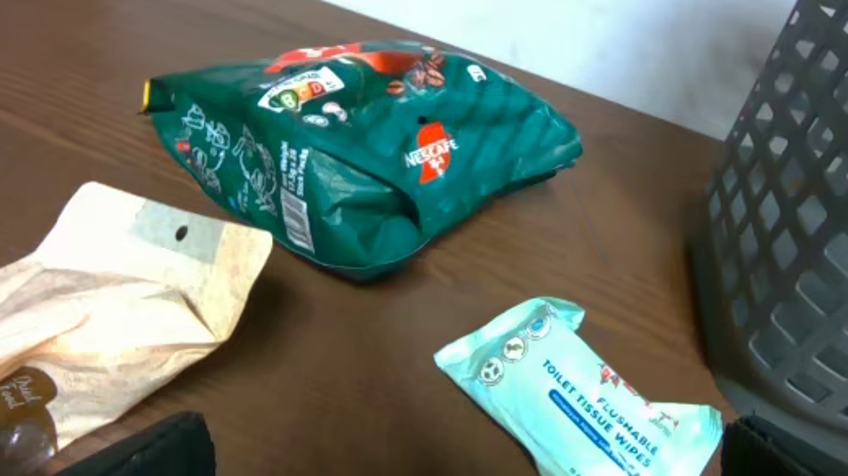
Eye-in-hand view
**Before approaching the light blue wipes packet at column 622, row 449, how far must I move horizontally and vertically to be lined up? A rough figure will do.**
Right 7 centimeters and down 10 centimeters

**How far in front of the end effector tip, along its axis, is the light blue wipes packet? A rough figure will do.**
Approximately 9 centimeters

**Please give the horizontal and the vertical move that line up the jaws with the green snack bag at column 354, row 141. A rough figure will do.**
Left 6 centimeters and up 0 centimeters

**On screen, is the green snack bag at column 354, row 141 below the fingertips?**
No

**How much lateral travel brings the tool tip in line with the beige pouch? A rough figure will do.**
Left 14 centimeters

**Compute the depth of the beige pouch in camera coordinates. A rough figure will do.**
Approximately 19 centimeters

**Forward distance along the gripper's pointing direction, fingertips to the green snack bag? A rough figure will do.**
Approximately 21 centimeters

